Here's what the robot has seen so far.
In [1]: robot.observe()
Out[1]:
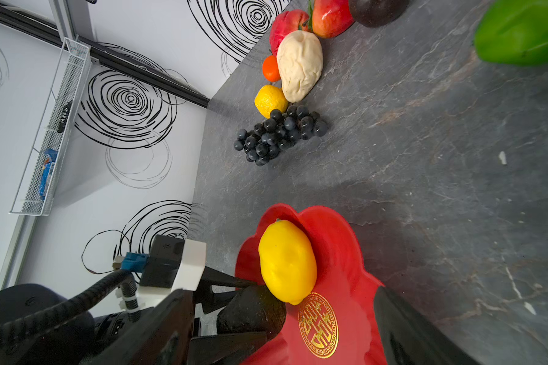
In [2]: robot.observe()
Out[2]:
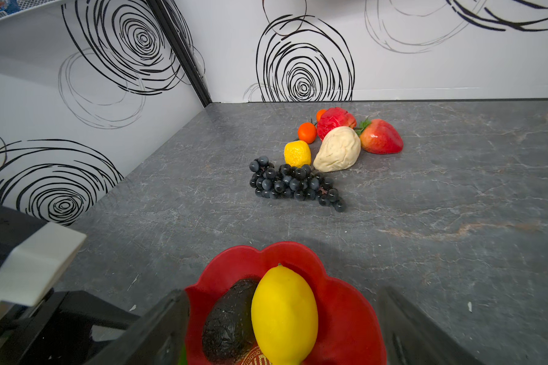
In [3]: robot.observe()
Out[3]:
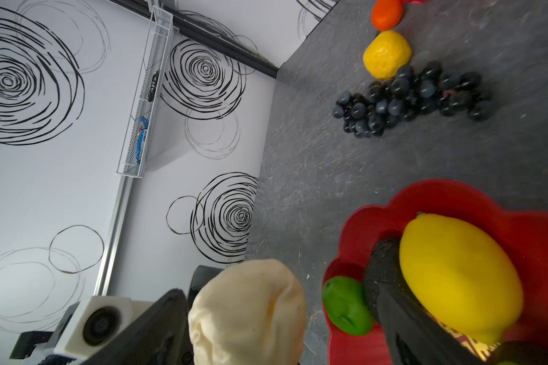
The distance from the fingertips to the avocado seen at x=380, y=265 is 147 mm.
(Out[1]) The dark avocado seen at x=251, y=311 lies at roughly 224 mm from the camera.
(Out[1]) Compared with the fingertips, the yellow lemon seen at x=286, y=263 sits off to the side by 3 mm to the right.
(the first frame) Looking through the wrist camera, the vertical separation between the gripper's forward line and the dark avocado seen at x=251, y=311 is 131 mm down.
